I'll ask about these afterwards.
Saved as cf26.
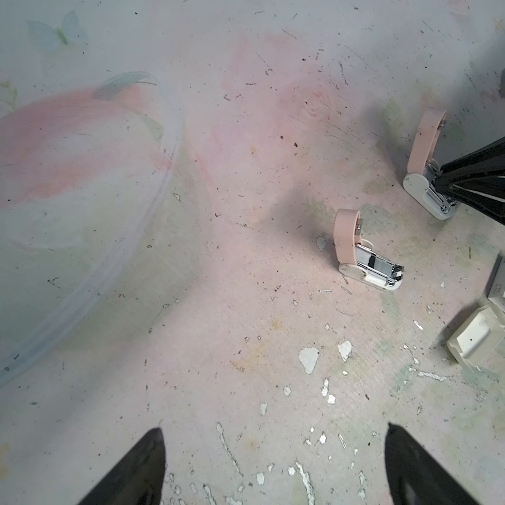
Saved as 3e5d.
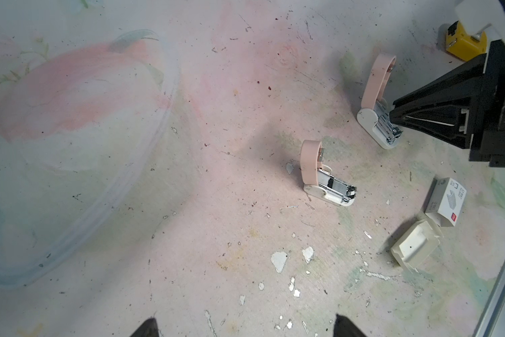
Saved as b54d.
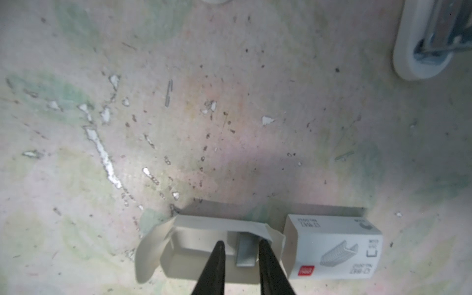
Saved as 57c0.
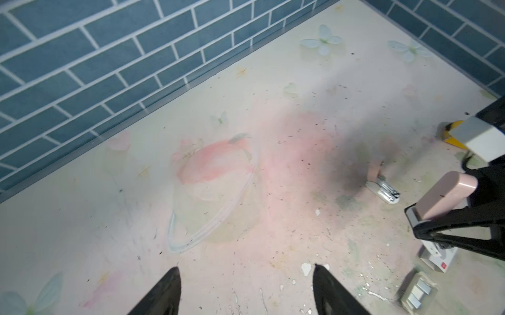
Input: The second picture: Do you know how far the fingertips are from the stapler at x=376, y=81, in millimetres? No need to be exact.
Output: 273 millimeters
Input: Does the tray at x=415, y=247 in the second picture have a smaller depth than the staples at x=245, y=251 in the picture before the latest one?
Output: No
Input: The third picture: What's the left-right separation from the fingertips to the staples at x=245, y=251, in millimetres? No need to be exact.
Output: Right by 4 millimeters
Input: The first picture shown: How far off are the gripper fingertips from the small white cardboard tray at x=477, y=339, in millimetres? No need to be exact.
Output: 281 millimeters
